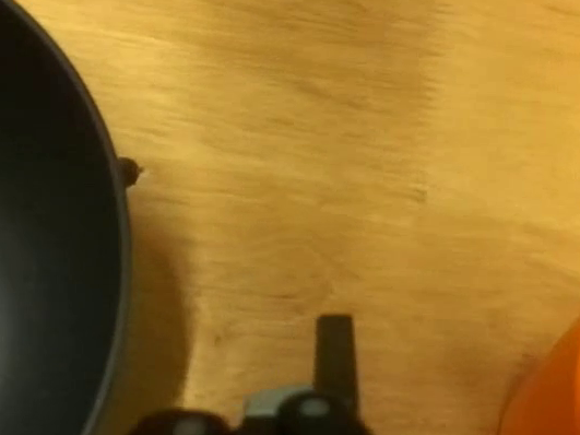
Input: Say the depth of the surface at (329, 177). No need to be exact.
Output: 0.25 m
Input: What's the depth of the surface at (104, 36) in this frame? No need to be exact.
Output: 0.26 m
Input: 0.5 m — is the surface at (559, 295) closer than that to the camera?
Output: yep
